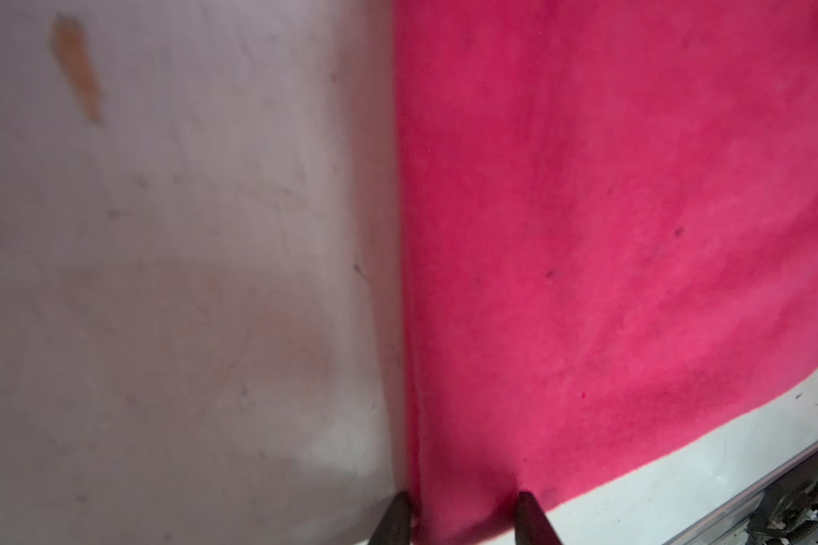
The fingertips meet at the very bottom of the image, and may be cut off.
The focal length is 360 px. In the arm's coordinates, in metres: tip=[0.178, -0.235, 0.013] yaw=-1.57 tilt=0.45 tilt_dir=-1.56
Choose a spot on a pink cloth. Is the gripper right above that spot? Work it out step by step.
Pink cloth: pixel (684, 177)
Spot straight below the gripper: (455, 511)
Offset right in the image ~ 0.044 m
Offset up in the image ~ 0.079 m
Image right, in the arm's axes = (cos(yaw), sin(yaw)) = (cos(-1.57), sin(-1.57)) = (0.001, -1.000)
Image up, in the arm's axes = (-sin(yaw), cos(yaw)) = (1.000, 0.001)
Move = offset right * image right + offset up * image up = 0.044 * (0.001, -1.000) + 0.079 * (1.000, 0.001) = (0.079, -0.044) m
Goal = tip + move = (0.178, -0.235) + (0.079, -0.044) = (0.257, -0.279) m
Distance to move = sqrt(0.079**2 + (-0.044)**2) = 0.090 m
Lined up (within 0.02 m)? 0.090 >= 0.02, so no
